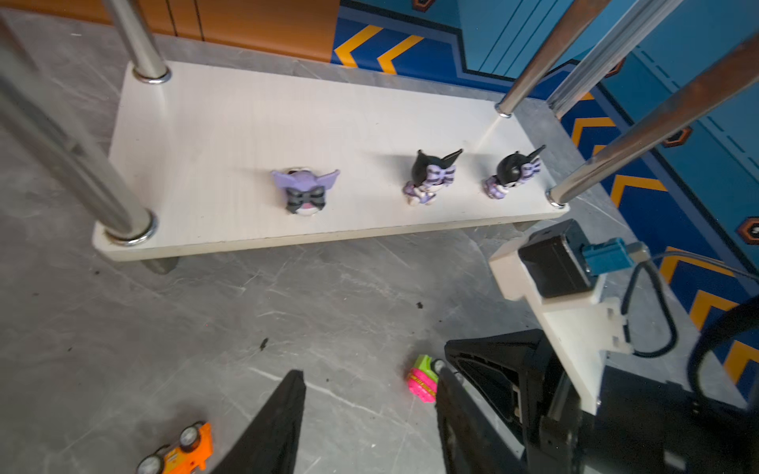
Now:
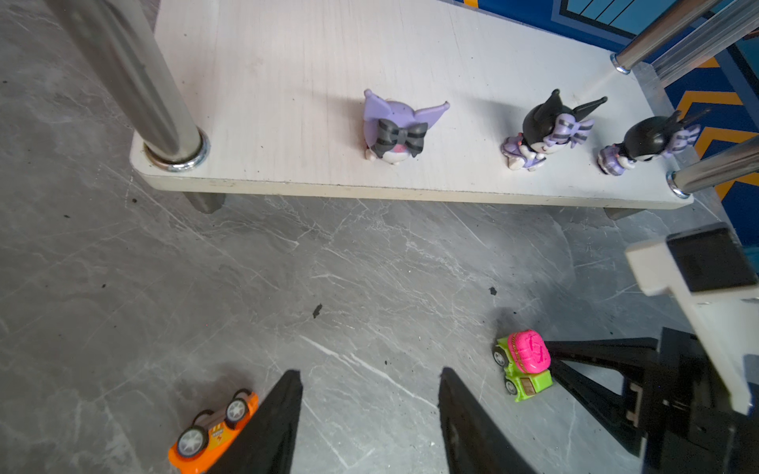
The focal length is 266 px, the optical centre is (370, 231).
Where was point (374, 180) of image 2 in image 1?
[296, 230]
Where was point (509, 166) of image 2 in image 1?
[409, 203]
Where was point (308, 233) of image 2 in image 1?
[253, 279]
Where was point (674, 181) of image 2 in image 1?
[551, 196]
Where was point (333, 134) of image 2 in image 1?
[261, 199]
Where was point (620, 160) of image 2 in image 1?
[498, 187]
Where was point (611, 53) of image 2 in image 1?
[495, 103]
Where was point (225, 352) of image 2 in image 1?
[182, 391]
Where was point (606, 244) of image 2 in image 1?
hidden
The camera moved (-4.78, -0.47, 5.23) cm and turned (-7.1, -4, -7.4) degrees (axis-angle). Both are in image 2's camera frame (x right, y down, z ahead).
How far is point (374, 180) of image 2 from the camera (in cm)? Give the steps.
In image 1: (296, 230)
Lens distortion: small
Corrected for the turn = (296, 230) rotated by (7.1, 4, 7.4) degrees = (318, 189)
Parallax in x = 318 − 374 = -56 px
Pixels from centre = 318 − 370 = -52 px
Depth = (focal length × move right − pixels from centre × move ahead) ÷ parallax = (266 × (-4.78) − (-52) × 5.23) ÷ (-56) = (-1271.48 − (-271.96)) ÷ (-56) = -999.52 ÷ (-56) = 17.8 cm
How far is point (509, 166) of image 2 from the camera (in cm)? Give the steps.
In image 1: (409, 203)
Lens distortion: small
Corrected for the turn = (409, 203) rotated by (7.1, 4, 7.4) degrees = (435, 175)
Parallax in x = 435 − 509 = -74 px
Pixels from centre = 435 − 370 = 65 px
Depth = (focal length × move right − pixels from centre × move ahead) ÷ parallax = (266 × (-4.78) − 65 × 5.23) ÷ (-74) = (-1271.48 − 339.95) ÷ (-74) = -1611.43 ÷ (-74) = 21.8 cm
